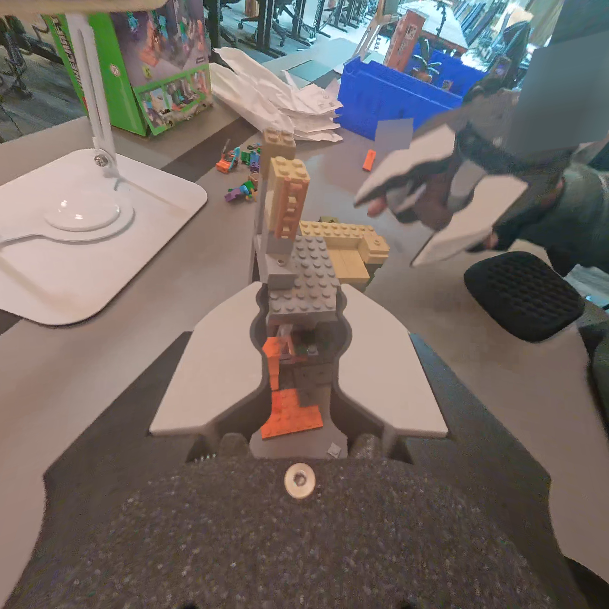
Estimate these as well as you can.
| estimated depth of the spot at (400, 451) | 6 cm. |
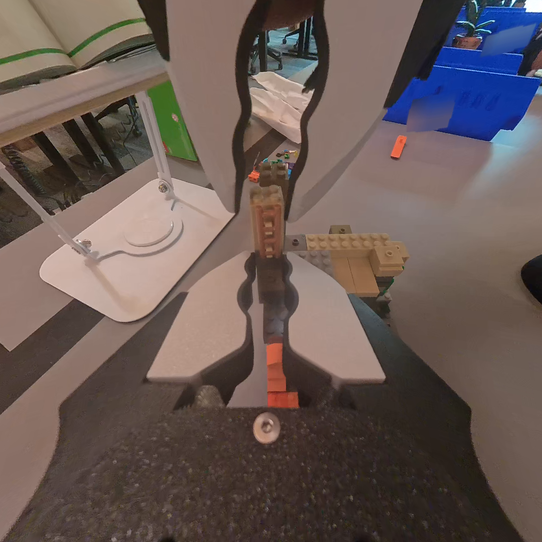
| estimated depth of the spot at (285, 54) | 338 cm. |
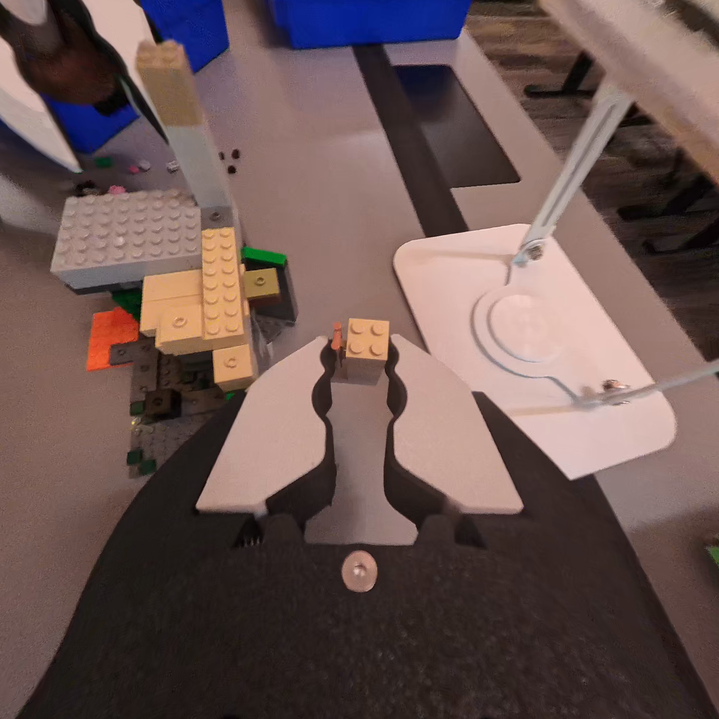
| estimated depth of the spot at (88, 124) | 29 cm. |
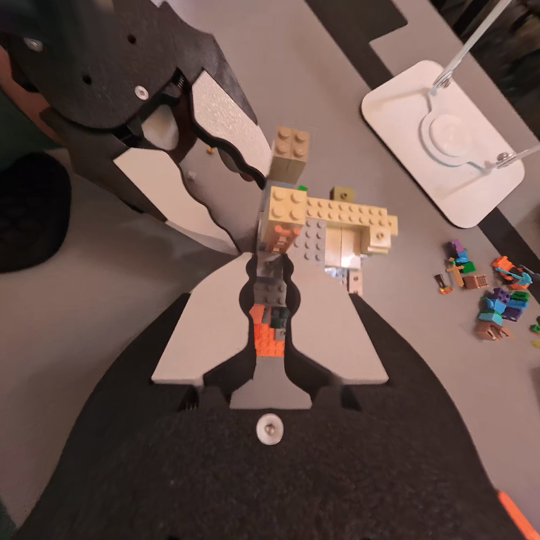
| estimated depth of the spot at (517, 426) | 26 cm. |
